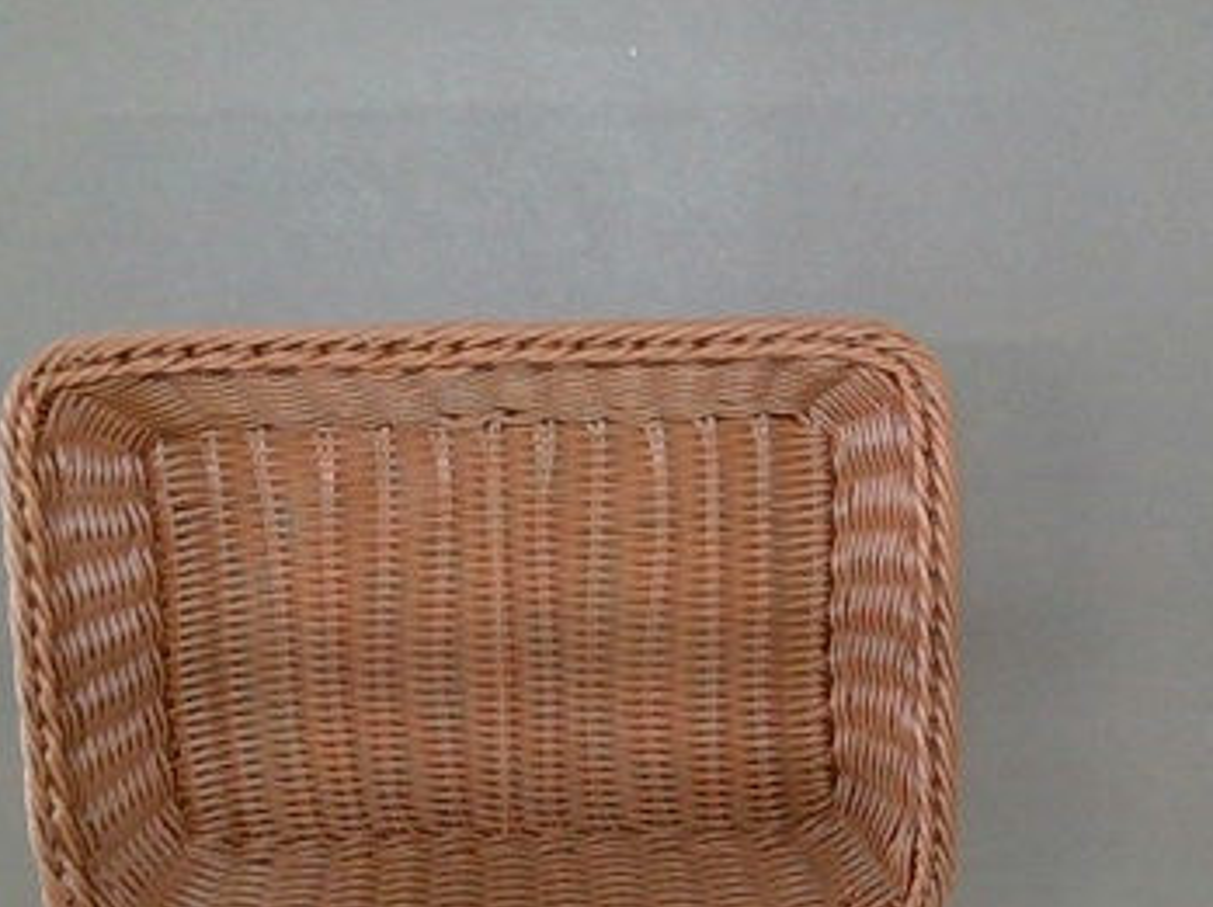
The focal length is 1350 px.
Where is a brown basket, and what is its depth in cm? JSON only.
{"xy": [450, 651], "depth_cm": 54.9}
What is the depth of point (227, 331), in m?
0.48
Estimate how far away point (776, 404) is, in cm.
53.1
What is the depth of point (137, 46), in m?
0.52
